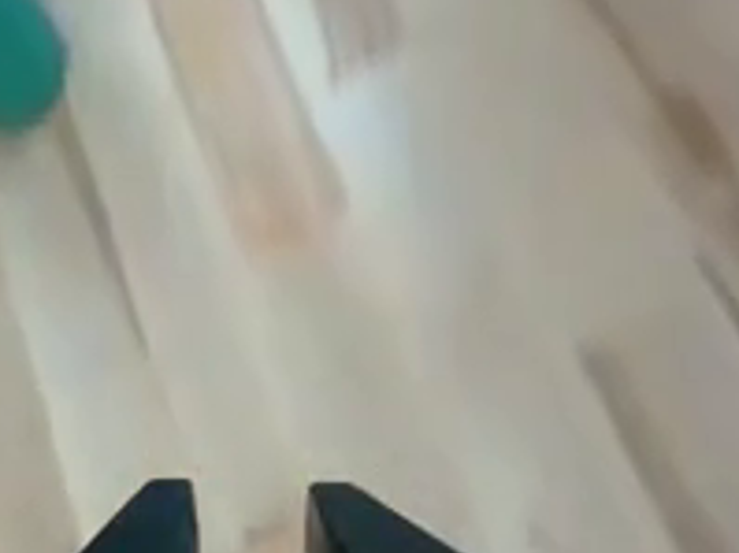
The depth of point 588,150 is 40 centimeters.
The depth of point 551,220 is 40 centimeters.
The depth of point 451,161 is 42 centimeters.
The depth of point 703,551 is 35 centimeters.
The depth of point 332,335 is 41 centimeters.
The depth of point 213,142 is 45 centimeters.
